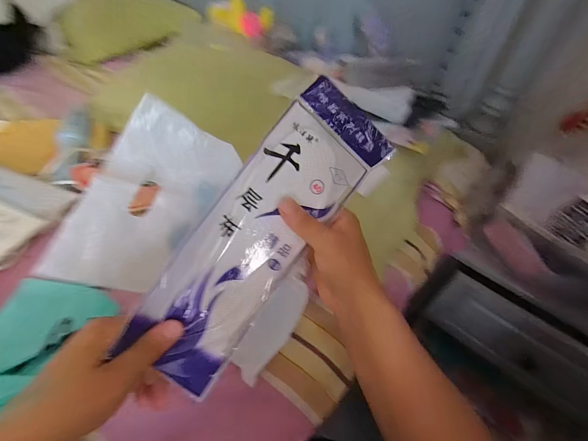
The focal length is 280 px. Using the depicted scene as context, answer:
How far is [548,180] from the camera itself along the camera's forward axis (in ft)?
1.562

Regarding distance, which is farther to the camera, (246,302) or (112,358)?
(246,302)

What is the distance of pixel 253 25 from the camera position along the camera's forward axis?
0.707 meters

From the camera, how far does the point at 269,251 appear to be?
0.822 ft

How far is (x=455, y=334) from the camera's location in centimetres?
58.2

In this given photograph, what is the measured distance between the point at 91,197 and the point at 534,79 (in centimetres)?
81.0

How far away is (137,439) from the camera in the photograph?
25.9cm

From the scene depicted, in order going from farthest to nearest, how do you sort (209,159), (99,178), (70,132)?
(70,132) > (209,159) > (99,178)

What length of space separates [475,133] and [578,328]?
0.451 m

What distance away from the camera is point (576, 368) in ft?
1.375

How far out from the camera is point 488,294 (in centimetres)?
47.9

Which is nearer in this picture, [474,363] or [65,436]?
[65,436]

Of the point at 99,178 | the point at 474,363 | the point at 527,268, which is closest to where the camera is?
the point at 99,178

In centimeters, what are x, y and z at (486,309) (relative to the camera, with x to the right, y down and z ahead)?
(34.4, 16.0, 50.0)

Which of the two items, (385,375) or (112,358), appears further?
(385,375)

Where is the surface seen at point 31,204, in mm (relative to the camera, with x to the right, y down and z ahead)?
(-404, -24, 430)

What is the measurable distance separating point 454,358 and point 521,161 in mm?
461

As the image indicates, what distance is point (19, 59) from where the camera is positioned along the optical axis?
76.8 centimetres

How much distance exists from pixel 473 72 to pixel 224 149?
662mm

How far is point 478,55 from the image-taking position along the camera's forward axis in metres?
0.637

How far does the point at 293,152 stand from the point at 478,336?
0.542 metres

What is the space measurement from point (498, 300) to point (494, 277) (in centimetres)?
3.9

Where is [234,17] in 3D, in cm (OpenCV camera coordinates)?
(-14.7, -49.9, 68.5)
